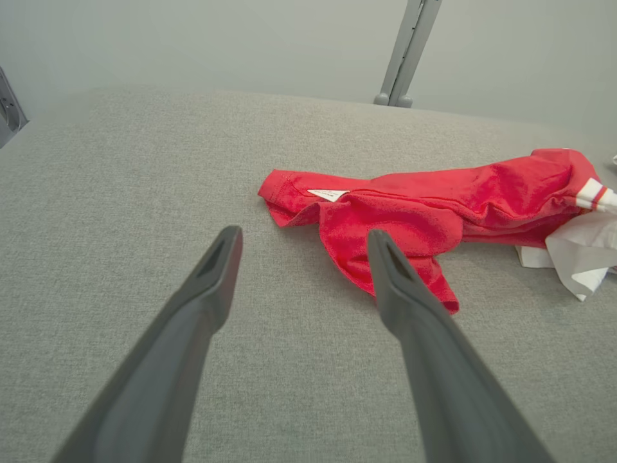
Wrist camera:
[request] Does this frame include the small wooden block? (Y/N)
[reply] N
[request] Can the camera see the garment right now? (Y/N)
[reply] Y
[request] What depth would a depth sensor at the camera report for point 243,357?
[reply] 21.5 cm
